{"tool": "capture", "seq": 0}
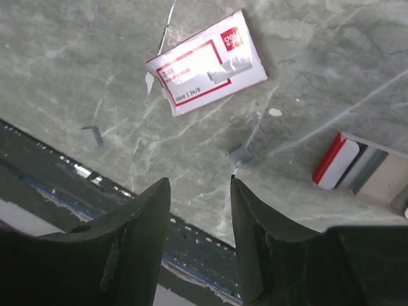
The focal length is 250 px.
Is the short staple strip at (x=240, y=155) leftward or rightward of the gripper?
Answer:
right
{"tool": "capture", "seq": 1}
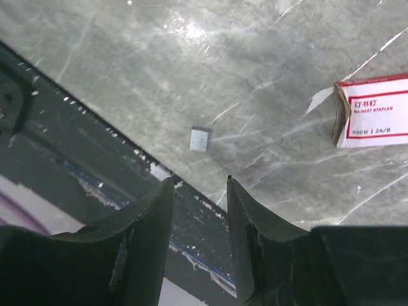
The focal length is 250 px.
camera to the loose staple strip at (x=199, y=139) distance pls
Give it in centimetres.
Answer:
18 cm
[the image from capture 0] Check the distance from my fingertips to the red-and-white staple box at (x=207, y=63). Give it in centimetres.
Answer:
7 cm
